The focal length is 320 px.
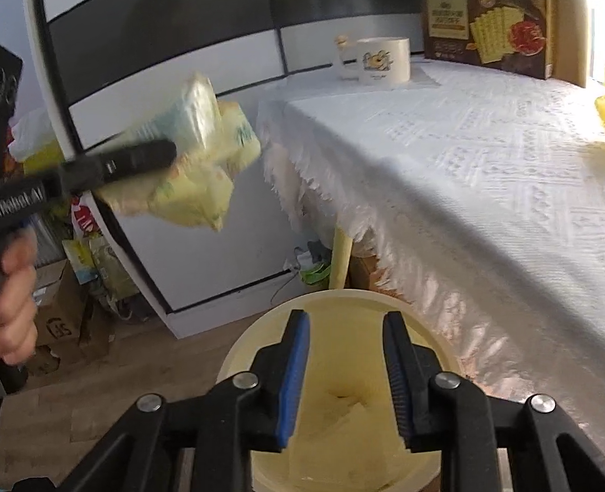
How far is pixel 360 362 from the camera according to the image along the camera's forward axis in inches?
13.98

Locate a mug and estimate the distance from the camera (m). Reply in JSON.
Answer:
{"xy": [384, 59], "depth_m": 0.468}

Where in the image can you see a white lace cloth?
(497, 177)

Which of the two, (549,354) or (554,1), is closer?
(549,354)

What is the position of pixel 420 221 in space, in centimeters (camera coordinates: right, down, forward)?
(8.8, -1.8, 22.9)

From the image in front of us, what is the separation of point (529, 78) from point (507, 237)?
1.919ft

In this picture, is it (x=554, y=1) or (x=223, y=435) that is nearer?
(x=223, y=435)

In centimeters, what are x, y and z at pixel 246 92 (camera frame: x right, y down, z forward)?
(-14.7, -37.1, 71.6)

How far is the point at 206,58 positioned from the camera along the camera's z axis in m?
0.641

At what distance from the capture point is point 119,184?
0.157 m

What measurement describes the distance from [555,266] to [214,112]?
0.218 meters

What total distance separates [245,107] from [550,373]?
2.580ft

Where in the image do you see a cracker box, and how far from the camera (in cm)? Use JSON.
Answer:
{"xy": [489, 25], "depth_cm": 49.5}

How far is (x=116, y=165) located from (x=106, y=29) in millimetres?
698

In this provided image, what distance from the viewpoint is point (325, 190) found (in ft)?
1.416

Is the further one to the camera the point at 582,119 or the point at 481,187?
the point at 582,119

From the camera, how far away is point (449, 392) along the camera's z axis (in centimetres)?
6.9

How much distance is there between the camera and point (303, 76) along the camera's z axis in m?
0.678

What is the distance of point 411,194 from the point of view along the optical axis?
23.5 cm

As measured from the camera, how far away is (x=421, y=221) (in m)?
0.229

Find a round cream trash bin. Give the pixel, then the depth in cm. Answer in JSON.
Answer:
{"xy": [256, 335], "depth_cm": 32.8}
